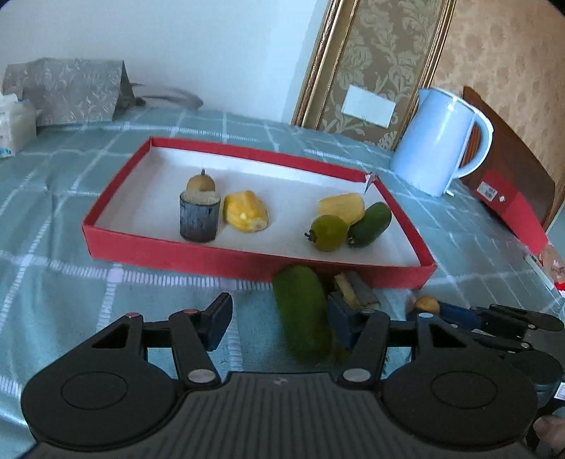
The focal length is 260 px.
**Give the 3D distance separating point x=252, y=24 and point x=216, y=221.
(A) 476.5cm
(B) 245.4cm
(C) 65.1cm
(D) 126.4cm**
(C)

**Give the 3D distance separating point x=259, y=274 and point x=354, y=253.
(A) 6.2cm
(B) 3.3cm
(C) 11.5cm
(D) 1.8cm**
(C)

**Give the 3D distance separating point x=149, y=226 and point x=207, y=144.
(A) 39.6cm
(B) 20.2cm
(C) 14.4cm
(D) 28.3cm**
(C)

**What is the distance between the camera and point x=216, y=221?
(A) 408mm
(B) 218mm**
(B)

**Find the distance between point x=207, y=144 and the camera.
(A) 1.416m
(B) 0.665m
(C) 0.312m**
(C)

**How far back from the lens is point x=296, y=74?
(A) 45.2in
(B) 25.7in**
(B)

